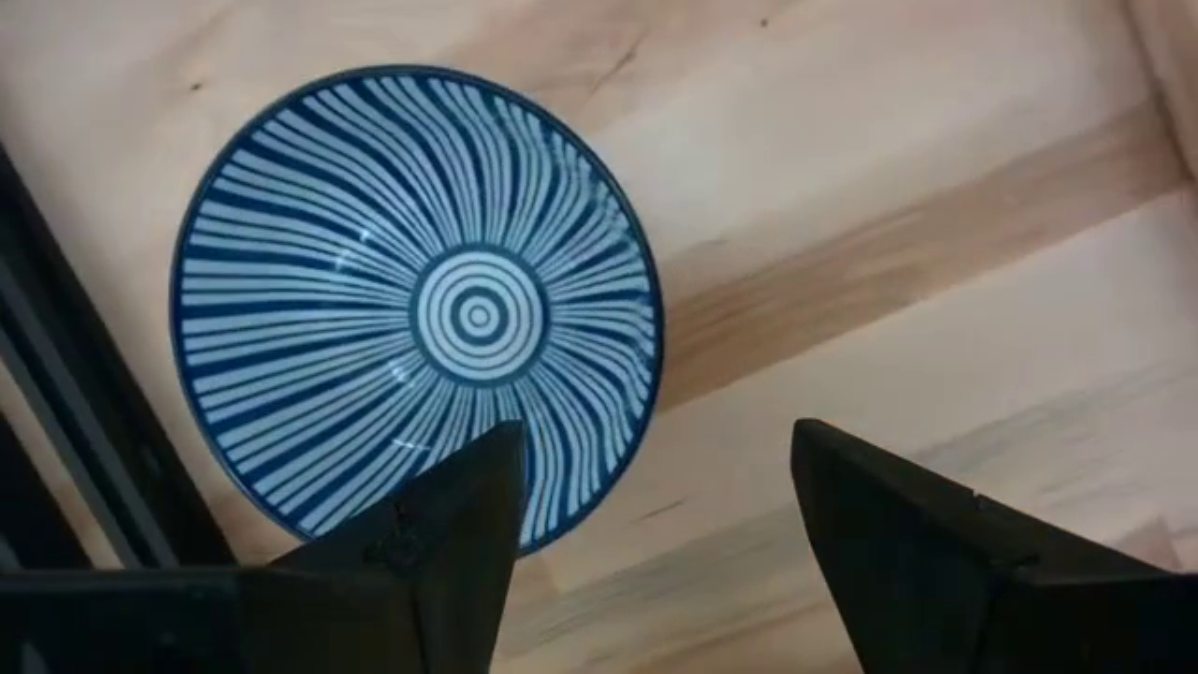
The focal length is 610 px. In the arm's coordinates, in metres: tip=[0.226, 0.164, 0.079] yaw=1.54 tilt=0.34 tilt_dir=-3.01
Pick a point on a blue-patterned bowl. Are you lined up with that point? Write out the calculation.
Blue-patterned bowl: pixel (416, 307)
Where the gripper would land: (653, 394)
Offset right in the picture ≈ -0.072 m
Offset up in the picture ≈ 0.029 m
Picture right, in the arm's axes = (cos(yaw), sin(yaw)) = (cos(1.54), sin(1.54)) = (0.031, 1.000)
Picture up, in the arm's axes = (-sin(yaw), cos(yaw)) = (-1.000, 0.031)
Move = offset right * picture right + offset up * picture up = -0.072 * (0.031, 1.000) + 0.029 * (-1.000, 0.031) = (-0.031, -0.071) m
New position = tip + move = (0.226, 0.164) + (-0.031, -0.071) = (0.195, 0.093) m
Distance to move = sqrt((-0.031)^2 + (-0.071)^2) = 0.077 m
Lined up (within 0.02 m)? 0.077 >= 0.02, so no
